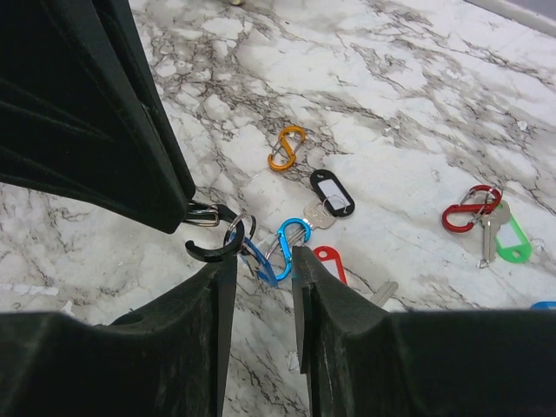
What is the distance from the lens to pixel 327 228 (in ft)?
0.838

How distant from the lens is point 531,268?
0.755ft

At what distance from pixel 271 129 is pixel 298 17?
7.58 inches

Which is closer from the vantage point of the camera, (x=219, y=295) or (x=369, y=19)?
(x=219, y=295)

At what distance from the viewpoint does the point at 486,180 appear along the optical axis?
10.68 inches

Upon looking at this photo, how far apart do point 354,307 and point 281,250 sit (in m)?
0.168

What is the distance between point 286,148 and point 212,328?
0.227 meters

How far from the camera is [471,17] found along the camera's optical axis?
1.303ft

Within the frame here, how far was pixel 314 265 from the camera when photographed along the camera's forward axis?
11.4 cm

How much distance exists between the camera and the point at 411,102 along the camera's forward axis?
1.063 feet

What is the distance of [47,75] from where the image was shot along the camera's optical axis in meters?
0.088

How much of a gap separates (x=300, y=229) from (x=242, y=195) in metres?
0.057

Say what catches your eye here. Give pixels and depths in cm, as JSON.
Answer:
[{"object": "red carabiner", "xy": [469, 208], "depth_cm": 25.0}, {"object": "blue carabiner", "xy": [291, 238], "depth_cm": 25.3}, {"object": "black hook", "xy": [213, 253], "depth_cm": 12.1}, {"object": "orange carabiner", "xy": [287, 148], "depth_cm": 29.5}, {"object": "green tag", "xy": [512, 243], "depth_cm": 23.8}, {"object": "black tag", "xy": [333, 193], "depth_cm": 26.9}]

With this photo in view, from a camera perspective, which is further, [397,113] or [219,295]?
[397,113]

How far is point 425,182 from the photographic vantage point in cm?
27.4

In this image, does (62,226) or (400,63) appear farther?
(400,63)

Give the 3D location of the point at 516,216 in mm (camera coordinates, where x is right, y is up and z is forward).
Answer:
(176, -5, 252)

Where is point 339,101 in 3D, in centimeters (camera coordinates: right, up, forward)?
(5.8, 10.6, 33.2)
